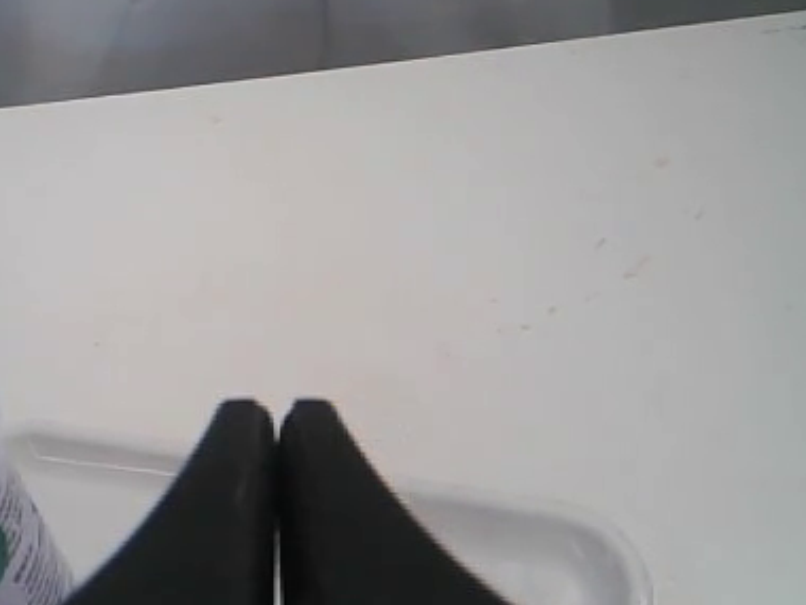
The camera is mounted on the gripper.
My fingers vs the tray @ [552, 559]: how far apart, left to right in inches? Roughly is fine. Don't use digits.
Four inches right

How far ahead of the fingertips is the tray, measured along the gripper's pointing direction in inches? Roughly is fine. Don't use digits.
Seven inches

